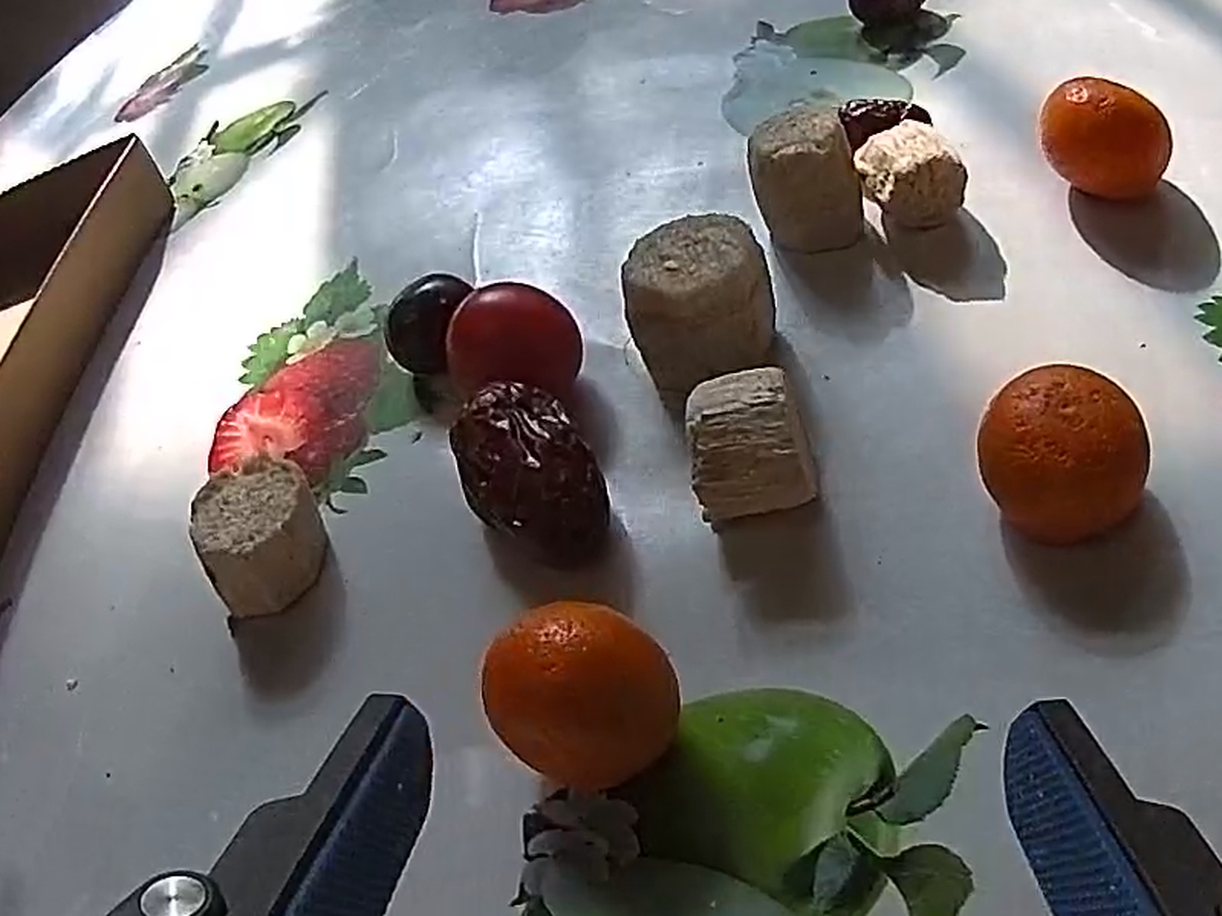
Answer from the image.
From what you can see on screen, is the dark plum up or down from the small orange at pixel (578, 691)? Up
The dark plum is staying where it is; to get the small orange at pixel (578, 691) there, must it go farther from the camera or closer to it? Farther
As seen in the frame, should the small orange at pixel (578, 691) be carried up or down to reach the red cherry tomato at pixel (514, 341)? Up
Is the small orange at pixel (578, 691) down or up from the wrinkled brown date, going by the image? Down
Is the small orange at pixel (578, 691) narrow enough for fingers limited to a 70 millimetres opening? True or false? True
